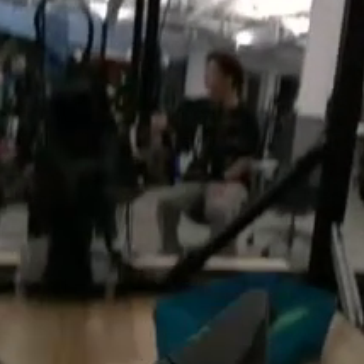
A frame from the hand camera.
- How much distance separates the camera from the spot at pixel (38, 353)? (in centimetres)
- 58.8 centimetres
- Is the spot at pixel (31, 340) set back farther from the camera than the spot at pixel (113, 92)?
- no
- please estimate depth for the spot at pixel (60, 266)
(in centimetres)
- 75.9 centimetres
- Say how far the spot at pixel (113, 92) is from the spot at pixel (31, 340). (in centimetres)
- 31.0 centimetres
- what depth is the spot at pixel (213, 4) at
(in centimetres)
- 476.6 centimetres
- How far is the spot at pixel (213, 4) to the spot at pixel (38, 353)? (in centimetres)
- 451.5 centimetres
